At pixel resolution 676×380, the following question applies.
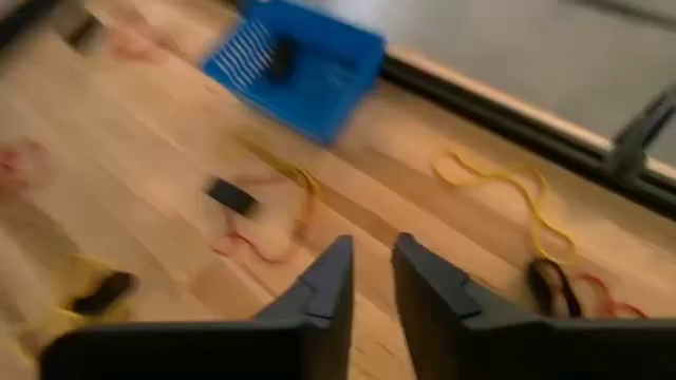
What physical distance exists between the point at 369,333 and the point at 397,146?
166 mm

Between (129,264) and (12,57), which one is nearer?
(129,264)

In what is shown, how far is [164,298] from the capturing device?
303 millimetres

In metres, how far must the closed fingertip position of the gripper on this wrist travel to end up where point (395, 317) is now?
0.18

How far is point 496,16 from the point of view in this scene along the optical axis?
120.3cm

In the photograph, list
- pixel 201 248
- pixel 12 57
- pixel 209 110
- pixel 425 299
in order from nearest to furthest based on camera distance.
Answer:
pixel 425 299 < pixel 201 248 < pixel 209 110 < pixel 12 57

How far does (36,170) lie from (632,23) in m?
1.57

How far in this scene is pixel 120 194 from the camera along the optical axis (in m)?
0.36

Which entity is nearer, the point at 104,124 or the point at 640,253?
the point at 640,253

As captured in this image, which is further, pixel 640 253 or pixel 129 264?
pixel 129 264

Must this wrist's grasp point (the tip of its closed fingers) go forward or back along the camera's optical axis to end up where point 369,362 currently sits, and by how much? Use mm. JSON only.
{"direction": "forward", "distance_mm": 146}

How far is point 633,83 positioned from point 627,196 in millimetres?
1039

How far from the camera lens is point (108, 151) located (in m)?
0.38

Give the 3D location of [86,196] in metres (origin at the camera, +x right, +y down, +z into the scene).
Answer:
(-0.277, 0.006, 0.364)

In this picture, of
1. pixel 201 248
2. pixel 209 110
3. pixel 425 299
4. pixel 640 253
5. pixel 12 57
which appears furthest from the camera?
pixel 12 57

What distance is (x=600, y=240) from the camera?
262 mm

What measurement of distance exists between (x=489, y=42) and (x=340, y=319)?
1318 mm

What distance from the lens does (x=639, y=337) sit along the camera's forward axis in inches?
1.35

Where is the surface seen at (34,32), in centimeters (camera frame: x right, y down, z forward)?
(-45.7, -23.4, 50.0)

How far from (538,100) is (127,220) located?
111.6cm

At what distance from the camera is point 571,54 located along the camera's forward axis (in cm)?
109.3

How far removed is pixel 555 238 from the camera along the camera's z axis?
26.8 cm

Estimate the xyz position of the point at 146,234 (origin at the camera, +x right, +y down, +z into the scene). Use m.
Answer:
(-0.193, 0.043, 0.332)

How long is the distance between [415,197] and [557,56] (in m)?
1.11

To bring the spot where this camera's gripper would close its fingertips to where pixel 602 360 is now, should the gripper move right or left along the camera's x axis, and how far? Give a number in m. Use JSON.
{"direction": "right", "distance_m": 0.016}

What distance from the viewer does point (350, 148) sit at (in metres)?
0.33

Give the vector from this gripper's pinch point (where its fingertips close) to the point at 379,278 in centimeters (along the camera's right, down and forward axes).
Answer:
(1.8, 5.2, 16.9)
